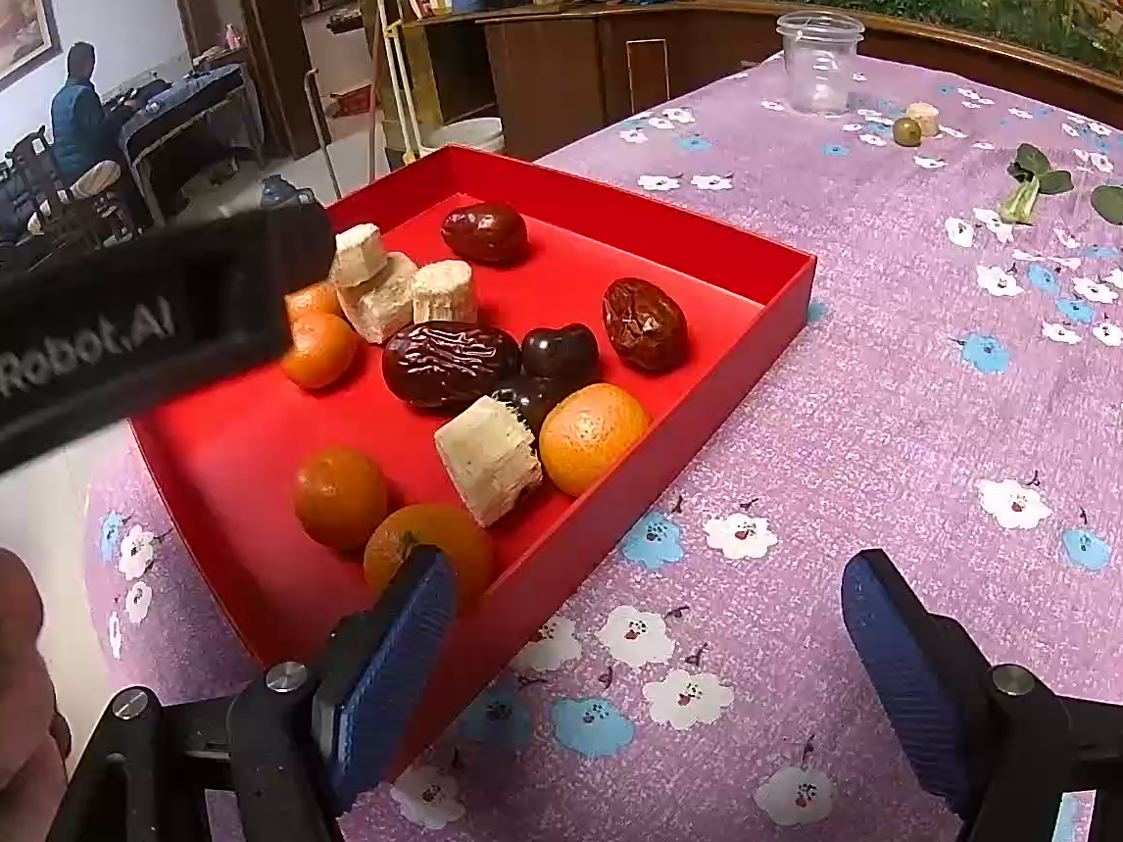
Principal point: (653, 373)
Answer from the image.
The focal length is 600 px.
Taking the camera as the origin, where is the beige chunk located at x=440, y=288? Express it as x, y, z in centimeters along x right, y down, z forward. [-8.0, -4.0, 22.4]
